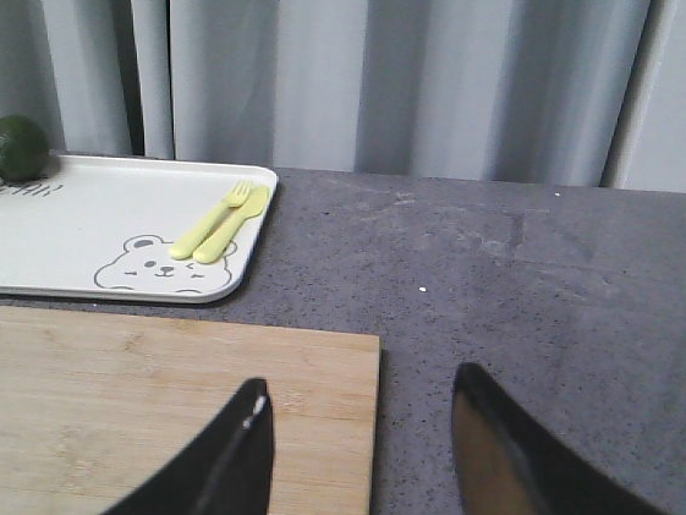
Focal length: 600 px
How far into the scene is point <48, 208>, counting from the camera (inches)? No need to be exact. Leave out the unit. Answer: 24
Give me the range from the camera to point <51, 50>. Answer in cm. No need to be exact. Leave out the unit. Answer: 71
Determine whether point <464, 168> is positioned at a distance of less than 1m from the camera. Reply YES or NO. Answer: YES
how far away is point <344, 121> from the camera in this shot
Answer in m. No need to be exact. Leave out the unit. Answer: 0.72
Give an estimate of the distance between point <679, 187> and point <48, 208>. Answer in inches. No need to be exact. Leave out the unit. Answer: 28
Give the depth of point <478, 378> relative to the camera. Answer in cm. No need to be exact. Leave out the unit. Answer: 11
